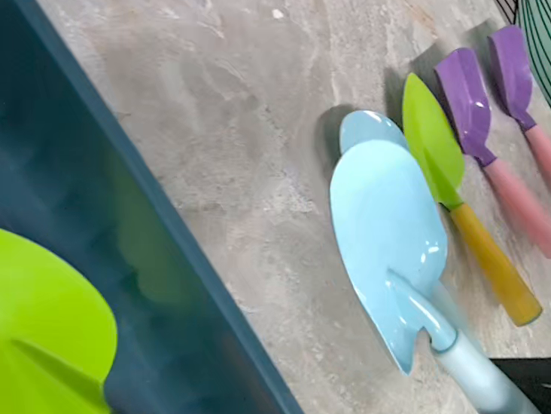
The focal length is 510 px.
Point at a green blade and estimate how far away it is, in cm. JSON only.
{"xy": [435, 151], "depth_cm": 41.9}
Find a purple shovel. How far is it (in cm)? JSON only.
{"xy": [510, 47], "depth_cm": 52.6}
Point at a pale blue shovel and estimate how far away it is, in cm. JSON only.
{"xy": [390, 232], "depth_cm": 22.0}
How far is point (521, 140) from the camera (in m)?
0.53
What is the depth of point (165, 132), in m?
0.28
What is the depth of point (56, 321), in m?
0.22
